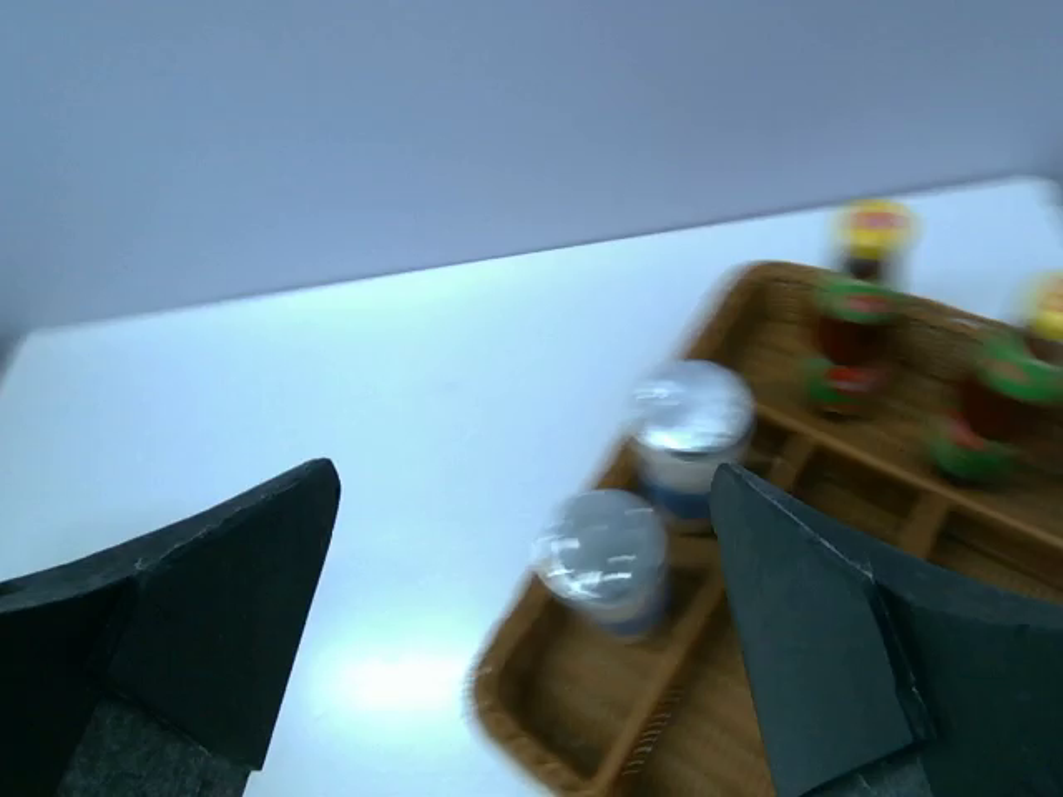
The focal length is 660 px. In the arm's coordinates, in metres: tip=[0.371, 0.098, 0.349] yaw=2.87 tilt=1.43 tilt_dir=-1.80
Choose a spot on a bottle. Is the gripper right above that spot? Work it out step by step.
Bottle: at (857, 303)
Where the gripper would land: (664, 670)
Error right in the image ≈ 0.139 m
Error up in the image ≈ 0.186 m
Image right, in the arm's axes = (cos(yaw), sin(yaw)) = (cos(2.87), sin(2.87)) = (-0.963, 0.268)
Image up, in the arm's axes = (-sin(yaw), cos(yaw)) = (-0.268, -0.963)
Move = error right × image right + error up × image up = 0.139 × (-0.963, 0.268) + 0.186 × (-0.268, -0.963) = (-0.184, -0.142) m
Goal = tip + move = (0.371, 0.098) + (-0.184, -0.142) = (0.187, -0.044) m
Length of the move = √((-0.184)² + (-0.142)²) = 0.232 m
Lined up (within 0.02 m)? 0.232 ≥ 0.02, so no
